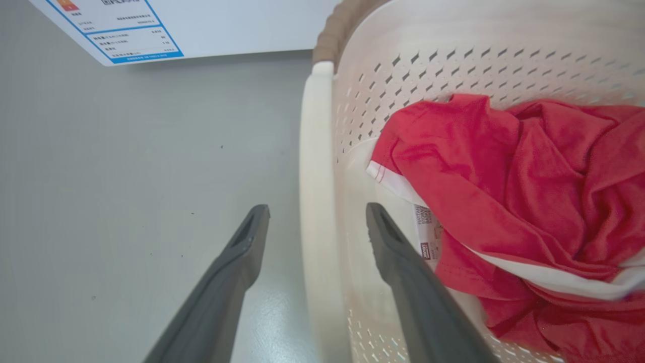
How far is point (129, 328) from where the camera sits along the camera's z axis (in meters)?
0.23

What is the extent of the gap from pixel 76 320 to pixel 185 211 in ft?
0.48

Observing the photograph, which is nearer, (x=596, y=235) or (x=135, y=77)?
(x=596, y=235)

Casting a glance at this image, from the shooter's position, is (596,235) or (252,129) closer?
(596,235)

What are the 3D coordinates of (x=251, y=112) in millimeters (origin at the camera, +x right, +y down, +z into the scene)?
(-77, -87, 274)

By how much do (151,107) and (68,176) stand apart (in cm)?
11.6

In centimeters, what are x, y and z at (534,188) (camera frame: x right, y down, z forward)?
(16.8, -0.2, 19.0)

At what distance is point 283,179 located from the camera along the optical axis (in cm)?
25.7

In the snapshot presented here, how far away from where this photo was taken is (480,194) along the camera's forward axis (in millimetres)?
195

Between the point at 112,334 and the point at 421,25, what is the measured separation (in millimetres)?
362

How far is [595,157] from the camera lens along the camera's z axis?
0.559 feet

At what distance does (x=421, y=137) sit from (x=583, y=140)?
0.382ft

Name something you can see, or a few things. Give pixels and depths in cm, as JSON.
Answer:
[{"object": "blue-edged label", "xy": [136, 30], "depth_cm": 20.3}]

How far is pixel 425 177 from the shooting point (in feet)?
0.72

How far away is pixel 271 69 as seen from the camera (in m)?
0.28

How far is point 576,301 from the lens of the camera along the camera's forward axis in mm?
159

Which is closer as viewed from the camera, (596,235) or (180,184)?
(596,235)

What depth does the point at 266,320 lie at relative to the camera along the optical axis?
22.6 cm
